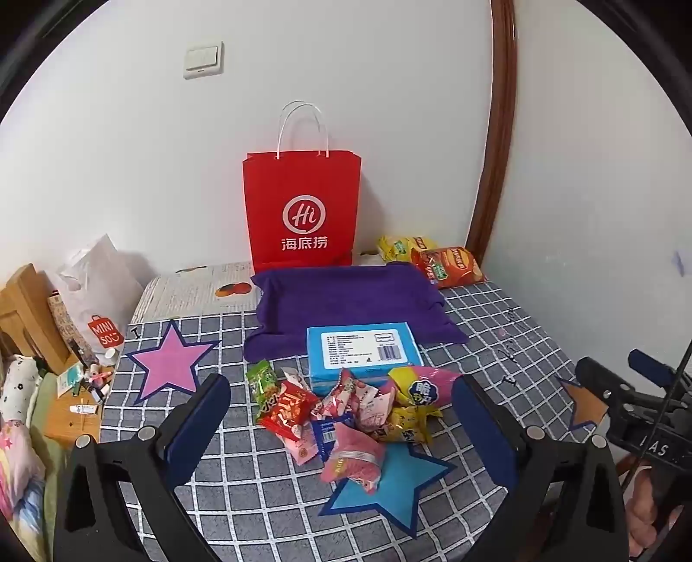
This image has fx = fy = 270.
- camera depth of point (267, 108) (m): 0.447
- point (277, 160) depth (from camera) (m): 0.422
- point (324, 274) depth (m): 0.570
- spatial distance point (267, 108) to point (324, 274) (m): 0.397
- depth reading for point (379, 283) (m): 0.581
- lens-to-point (219, 205) distance (m): 0.547
